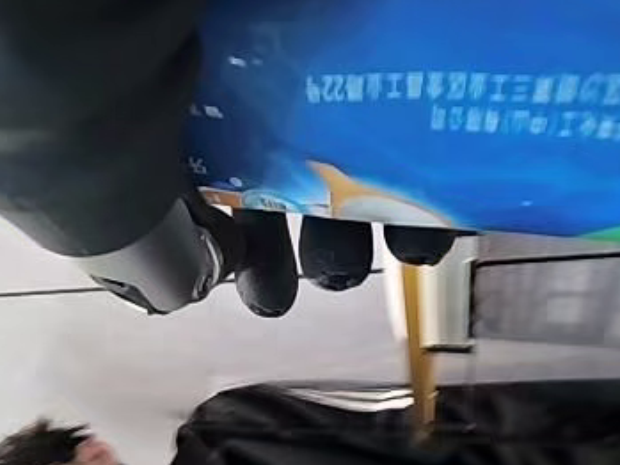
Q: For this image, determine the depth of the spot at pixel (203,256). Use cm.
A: approximately 11.3cm
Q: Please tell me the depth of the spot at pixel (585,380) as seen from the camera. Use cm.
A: approximately 50.5cm
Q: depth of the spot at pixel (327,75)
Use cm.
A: approximately 7.7cm
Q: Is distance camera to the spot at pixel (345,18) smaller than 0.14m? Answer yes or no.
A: yes
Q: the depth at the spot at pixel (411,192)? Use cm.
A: approximately 8.8cm
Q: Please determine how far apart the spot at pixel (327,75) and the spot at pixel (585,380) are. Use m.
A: approximately 0.520m
